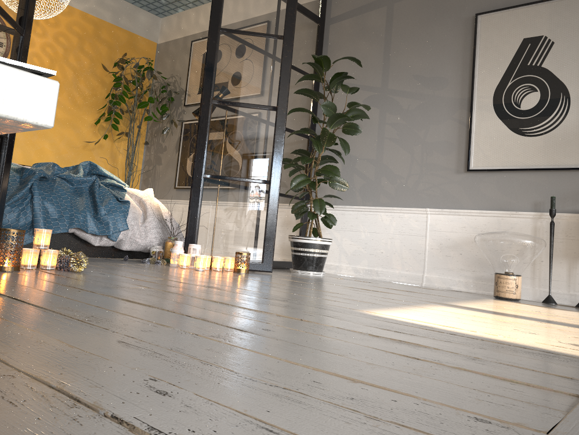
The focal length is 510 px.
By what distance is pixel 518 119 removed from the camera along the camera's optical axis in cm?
364

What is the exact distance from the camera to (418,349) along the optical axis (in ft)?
4.49

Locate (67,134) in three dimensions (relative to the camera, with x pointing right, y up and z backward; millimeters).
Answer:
(-2477, 926, -5668)

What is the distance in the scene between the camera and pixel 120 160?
6.20 meters

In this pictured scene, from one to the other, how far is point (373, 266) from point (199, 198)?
1.57 metres

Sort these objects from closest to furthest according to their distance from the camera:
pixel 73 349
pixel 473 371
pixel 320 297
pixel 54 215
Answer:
pixel 73 349 → pixel 473 371 → pixel 320 297 → pixel 54 215

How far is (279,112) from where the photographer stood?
3769 mm

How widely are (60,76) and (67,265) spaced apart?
3.79 meters

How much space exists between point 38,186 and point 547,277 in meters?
3.41

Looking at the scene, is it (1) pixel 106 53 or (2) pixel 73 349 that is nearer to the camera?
(2) pixel 73 349

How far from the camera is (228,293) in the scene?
2.28 m

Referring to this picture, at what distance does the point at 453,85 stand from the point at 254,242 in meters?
1.98

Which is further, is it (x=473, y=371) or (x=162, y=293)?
(x=162, y=293)

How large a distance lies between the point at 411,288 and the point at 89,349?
278cm

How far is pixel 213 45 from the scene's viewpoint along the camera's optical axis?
3.74 metres

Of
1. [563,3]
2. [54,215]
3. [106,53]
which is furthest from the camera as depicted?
[106,53]

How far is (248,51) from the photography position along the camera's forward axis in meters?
3.77

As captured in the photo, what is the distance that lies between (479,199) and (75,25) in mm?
4708

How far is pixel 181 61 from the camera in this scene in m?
6.19

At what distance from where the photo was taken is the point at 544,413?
2.94ft

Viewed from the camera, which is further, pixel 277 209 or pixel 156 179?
pixel 156 179

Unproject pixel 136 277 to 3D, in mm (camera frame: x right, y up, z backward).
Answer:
(-769, -298, -2595)

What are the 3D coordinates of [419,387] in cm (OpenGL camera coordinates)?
(25, -32, -99)
